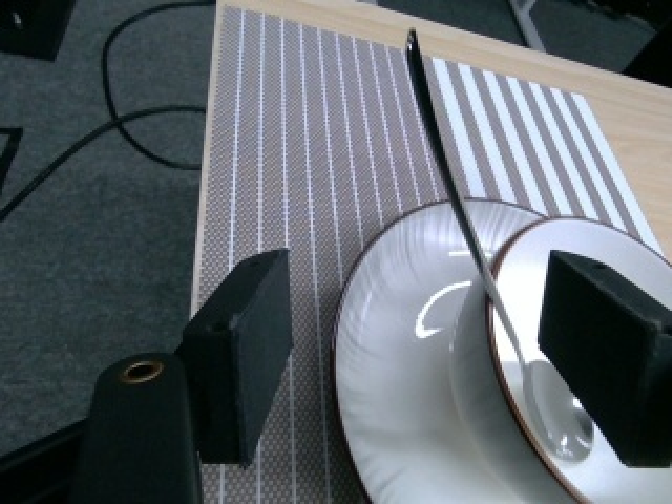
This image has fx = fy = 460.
Estimate, in the real 3D scene, the distance from pixel x=215, y=162 to pixel x=148, y=370. I need it in inches. Reply in plain English. Answer: Approximately 7.2 inches.
Estimate, in the real 3D scene, the distance from pixel x=467, y=320 to pixel x=376, y=64. I need it in inches. Reply in plain English. Answer: Approximately 9.1 inches.
Estimate, in the real 3D scene, the distance from pixel x=288, y=458 to pixel x=263, y=173. I need it in inches. Reply in plain English. Answer: Approximately 5.5 inches.
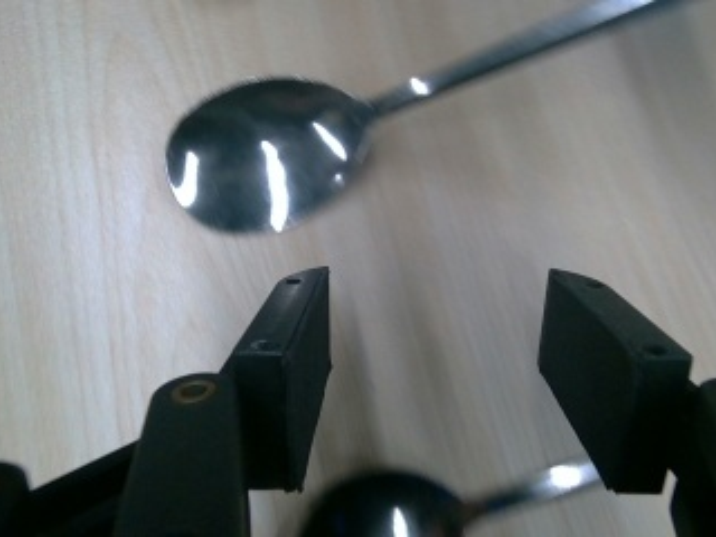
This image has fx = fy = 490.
Estimate, in the real 3D scene, the distance from pixel x=32, y=258 to pixel x=603, y=258. I need it in inches. Reply in plain English. Answer: Approximately 6.1 inches.
Estimate, in the real 3D scene, the distance from pixel x=309, y=227 to pixel x=388, y=139. I need it in inches. Reply in plain English. Answer: Approximately 1.4 inches.
Estimate, in the real 3D scene, the distance from pixel x=215, y=245 to pixel x=236, y=97. I need it in inches. Reply in plain English. Answer: Approximately 1.6 inches.
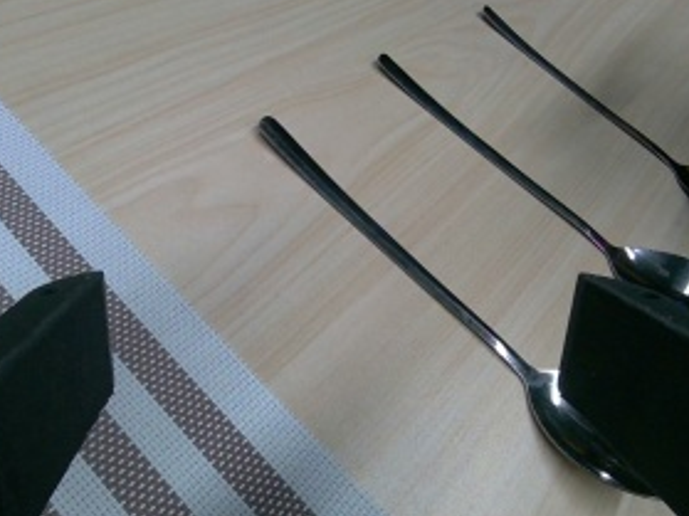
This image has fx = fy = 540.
Estimate, in the real 3D scene, the distance from pixel x=65, y=485 to pixel x=253, y=312. I need it in inches. Reply in plain English. Answer: Approximately 2.7 inches.
Estimate, in the real 3D scene, the distance from pixel x=253, y=403 to pixel x=58, y=297. I need it in inches. Reply in plain English. Answer: Approximately 3.3 inches.
Estimate, in the real 3D scene, the distance from pixel x=650, y=512 to pixel x=11, y=339. I need it in inches. Reply in plain English. Answer: Approximately 7.6 inches.
